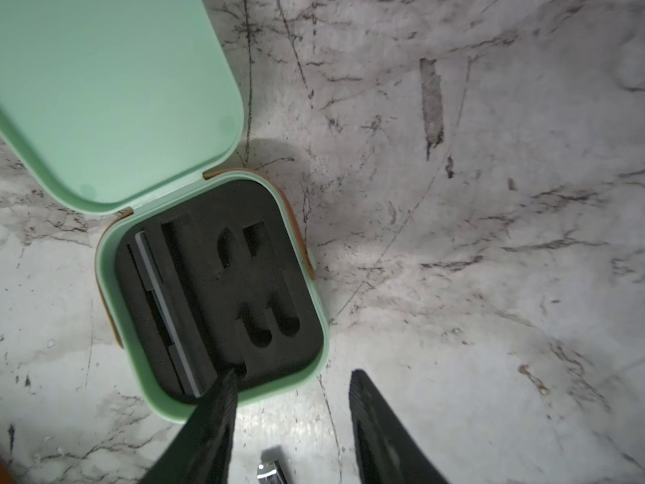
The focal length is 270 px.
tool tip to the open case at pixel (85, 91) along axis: 59 mm
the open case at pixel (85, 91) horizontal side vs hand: left
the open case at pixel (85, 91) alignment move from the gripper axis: 86 mm to the left, 87 mm up
